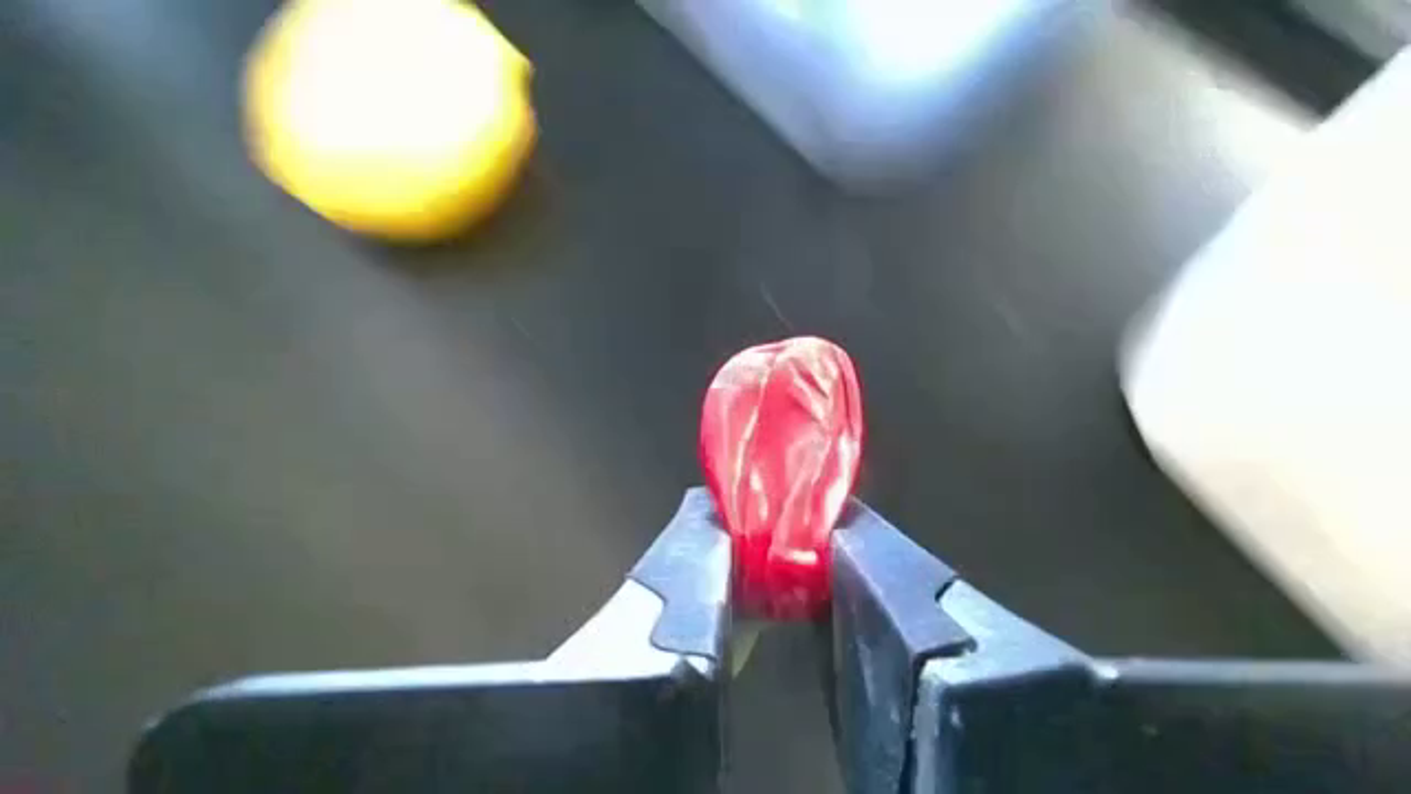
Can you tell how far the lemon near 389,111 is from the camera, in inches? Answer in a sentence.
The distance between the lens and the lemon near 389,111 is 7.1 inches.
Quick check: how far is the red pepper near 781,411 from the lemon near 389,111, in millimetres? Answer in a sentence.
distance from the red pepper near 781,411 to the lemon near 389,111 is roughly 143 millimetres
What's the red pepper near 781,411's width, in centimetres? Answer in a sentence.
For the red pepper near 781,411, the width is 2.0 centimetres.
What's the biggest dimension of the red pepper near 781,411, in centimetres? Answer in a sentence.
In real life, the red pepper near 781,411 is about 4.0 centimetres long.
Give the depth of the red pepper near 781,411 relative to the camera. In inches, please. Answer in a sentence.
The range from the camera to the red pepper near 781,411 is 4.0 inches.
